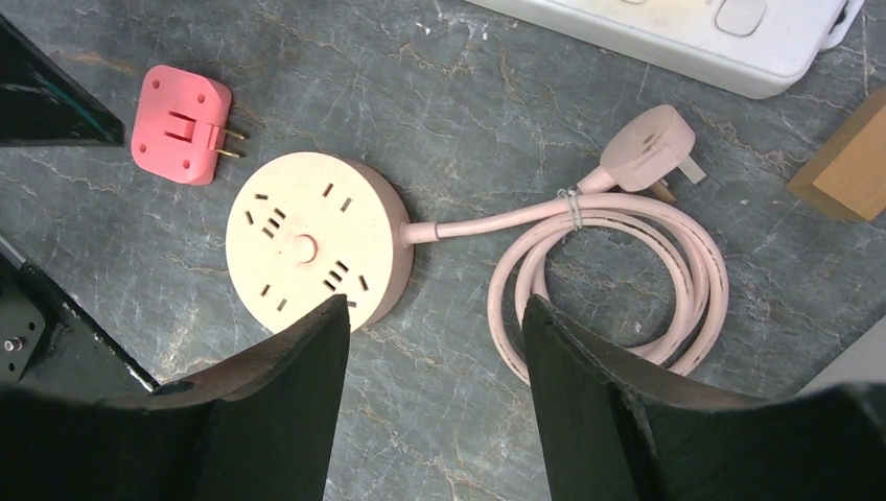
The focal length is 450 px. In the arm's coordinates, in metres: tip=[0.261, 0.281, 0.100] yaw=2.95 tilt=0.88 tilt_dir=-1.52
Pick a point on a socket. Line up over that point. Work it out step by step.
Socket: at (315, 238)
Spot straight below the gripper: (486, 276)
Error right in the picture ≈ -0.084 m
Error up in the picture ≈ 0.020 m
Picture right, in the arm's axes = (cos(yaw), sin(yaw)) = (cos(2.95), sin(2.95)) = (-0.982, 0.190)
Picture up, in the arm's axes = (-sin(yaw), cos(yaw)) = (-0.190, -0.982)
Move = error right × picture right + error up × picture up = -0.084 × (-0.982, 0.190) + 0.020 × (-0.190, -0.982) = (0.079, -0.036) m
Goal = tip + move = (0.261, 0.281) + (0.079, -0.036) = (0.340, 0.245) m
Length of the move = √(0.079² + (-0.036)²) = 0.087 m
Lined up to begin with (within 0.02 m)? 0.087 ≥ 0.02, so no
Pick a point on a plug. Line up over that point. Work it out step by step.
Plug: at (183, 124)
Spot straight below the gripper: (486, 276)
Error right in the picture ≈ -0.180 m
Error up in the picture ≈ 0.087 m
Picture right, in the arm's axes = (cos(yaw), sin(yaw)) = (cos(2.95), sin(2.95)) = (-0.982, 0.190)
Picture up, in the arm's axes = (-sin(yaw), cos(yaw)) = (-0.190, -0.982)
Move = error right × picture right + error up × picture up = -0.180 × (-0.982, 0.190) + 0.087 × (-0.190, -0.982) = (0.160, -0.120) m
Goal = tip + move = (0.261, 0.281) + (0.160, -0.120) = (0.421, 0.161) m
Length of the move = √(0.160² + (-0.120)²) = 0.200 m
Lined up to begin with (within 0.02 m)? 0.200 ≥ 0.02, so no
